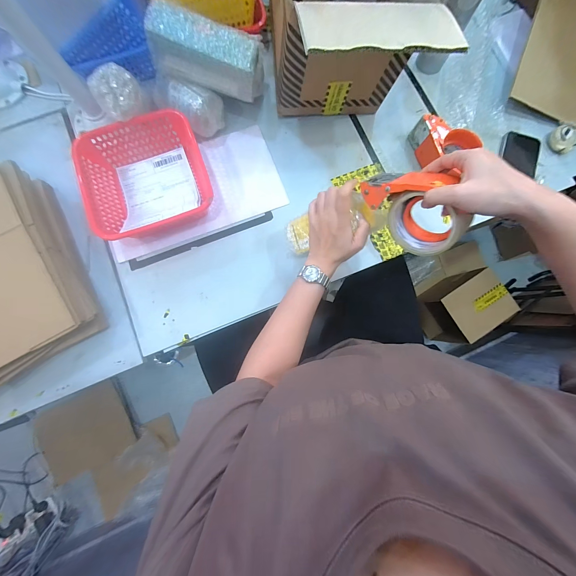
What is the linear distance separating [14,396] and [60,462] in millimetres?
971

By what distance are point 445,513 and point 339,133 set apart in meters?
0.652

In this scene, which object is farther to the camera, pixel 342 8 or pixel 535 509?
pixel 342 8

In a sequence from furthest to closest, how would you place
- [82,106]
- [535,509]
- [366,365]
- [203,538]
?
[82,106]
[366,365]
[203,538]
[535,509]

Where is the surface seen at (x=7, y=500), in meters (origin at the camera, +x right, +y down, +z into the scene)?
(-1.211, 0.916, 1.100)

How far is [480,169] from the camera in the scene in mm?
272

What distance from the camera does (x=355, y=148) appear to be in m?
0.575

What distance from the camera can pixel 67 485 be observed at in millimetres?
1080

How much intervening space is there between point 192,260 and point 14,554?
4.934 feet

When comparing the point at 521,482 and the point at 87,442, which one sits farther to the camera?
the point at 87,442

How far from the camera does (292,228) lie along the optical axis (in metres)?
0.470

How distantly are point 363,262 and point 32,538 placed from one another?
1.664 m

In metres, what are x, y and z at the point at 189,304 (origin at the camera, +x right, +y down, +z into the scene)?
(-0.199, 0.033, 0.519)

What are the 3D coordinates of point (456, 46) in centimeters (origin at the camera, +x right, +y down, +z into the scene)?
(21.6, -30.9, 32.6)

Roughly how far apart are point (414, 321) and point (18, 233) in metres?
0.833

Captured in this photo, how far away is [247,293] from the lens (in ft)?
1.743

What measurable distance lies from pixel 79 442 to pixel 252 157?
4.565 feet

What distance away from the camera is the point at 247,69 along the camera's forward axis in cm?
45.9

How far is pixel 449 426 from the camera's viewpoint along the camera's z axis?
6.98 inches

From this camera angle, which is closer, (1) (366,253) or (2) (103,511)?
(1) (366,253)

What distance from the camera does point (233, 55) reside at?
0.456 m

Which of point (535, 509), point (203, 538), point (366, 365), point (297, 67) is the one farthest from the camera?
point (297, 67)

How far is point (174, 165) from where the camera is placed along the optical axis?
0.557 metres
